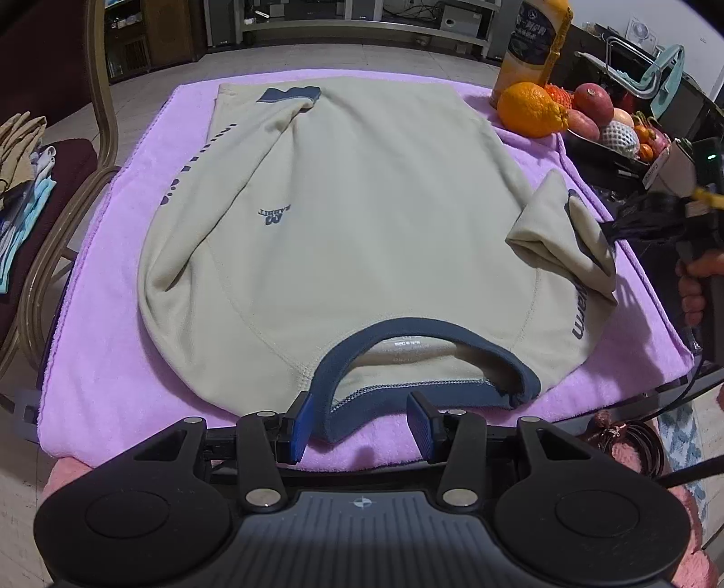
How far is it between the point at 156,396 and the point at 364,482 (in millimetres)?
152

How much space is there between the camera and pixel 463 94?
1.584ft

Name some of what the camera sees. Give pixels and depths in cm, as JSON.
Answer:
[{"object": "sweatshirt", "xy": [362, 217], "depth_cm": 29.1}, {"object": "towel", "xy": [113, 362], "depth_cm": 20.5}]

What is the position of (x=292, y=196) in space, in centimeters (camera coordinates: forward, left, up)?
(29.8, 6.7, 11.7)

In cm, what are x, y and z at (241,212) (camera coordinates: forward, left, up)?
(28.4, 11.2, 9.9)

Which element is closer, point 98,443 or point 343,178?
point 98,443

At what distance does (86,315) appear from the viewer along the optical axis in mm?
220

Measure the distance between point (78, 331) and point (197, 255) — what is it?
13.1 cm

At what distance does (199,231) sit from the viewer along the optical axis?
260 mm

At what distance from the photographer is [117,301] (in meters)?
0.230

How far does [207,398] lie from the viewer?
19.6cm

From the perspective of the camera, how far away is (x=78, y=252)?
252 mm

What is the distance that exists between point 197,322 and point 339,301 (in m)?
0.106

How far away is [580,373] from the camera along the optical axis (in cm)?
23.9

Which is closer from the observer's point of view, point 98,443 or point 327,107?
point 98,443

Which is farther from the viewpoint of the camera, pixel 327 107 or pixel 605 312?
pixel 327 107

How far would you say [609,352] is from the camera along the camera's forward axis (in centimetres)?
25.2

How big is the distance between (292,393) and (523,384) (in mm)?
153
